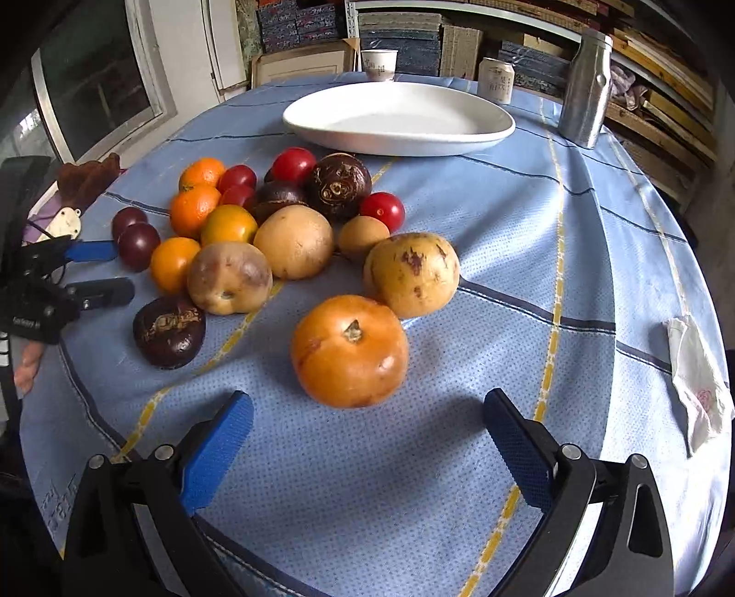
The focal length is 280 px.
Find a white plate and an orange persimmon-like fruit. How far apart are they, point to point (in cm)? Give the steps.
White plate: pixel (381, 119), depth ≈ 27.9 cm
Orange persimmon-like fruit: pixel (350, 347), depth ≈ 9.1 cm
Difference across the image ≈ 24.2 cm
Depth difference = 27.9 - 9.1 = 18.8 cm
Total distance = √(difference across the image² + depth difference²) = √(24.2² + 18.8²) = 30.6 cm
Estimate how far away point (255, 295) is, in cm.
12.8
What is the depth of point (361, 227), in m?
0.142
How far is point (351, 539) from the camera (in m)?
0.079
